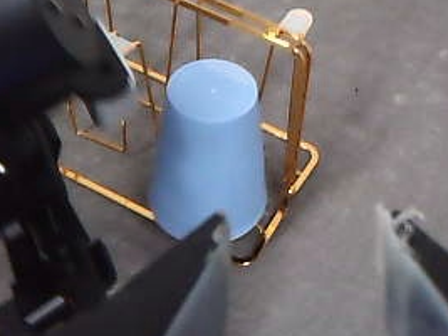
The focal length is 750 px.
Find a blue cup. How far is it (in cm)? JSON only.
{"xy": [210, 147], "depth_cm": 45.1}
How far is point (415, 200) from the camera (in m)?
0.607
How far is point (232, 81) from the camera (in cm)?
46.5
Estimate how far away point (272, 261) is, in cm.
55.0
